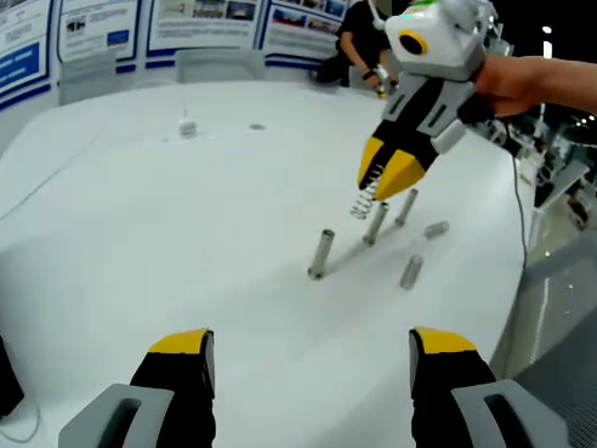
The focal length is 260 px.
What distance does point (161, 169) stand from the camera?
36.0 cm

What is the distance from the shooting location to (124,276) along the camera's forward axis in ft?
0.690

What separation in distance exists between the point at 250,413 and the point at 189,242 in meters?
0.185

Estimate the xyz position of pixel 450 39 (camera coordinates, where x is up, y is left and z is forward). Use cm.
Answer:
(13.6, -11.2, 12.9)

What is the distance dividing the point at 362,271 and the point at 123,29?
2175mm

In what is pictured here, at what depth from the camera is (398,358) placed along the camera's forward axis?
0.653ft

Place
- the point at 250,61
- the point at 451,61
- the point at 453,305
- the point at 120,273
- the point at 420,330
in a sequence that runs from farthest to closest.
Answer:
the point at 250,61 > the point at 453,305 > the point at 120,273 > the point at 451,61 > the point at 420,330

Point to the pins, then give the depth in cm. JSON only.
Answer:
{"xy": [319, 254], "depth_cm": 23.7}

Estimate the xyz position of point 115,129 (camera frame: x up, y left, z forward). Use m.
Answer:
(0.211, 0.424, 0.454)

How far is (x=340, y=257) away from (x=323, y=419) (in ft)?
0.580

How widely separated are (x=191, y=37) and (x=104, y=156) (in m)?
1.848

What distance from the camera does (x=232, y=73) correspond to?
98.2 centimetres

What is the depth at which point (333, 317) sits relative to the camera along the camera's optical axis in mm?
228

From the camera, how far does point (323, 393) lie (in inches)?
6.67

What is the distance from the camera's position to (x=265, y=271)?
0.255 metres

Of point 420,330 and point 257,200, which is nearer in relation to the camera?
point 420,330

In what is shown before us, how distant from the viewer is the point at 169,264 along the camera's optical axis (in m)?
0.236

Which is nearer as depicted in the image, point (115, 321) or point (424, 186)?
point (115, 321)
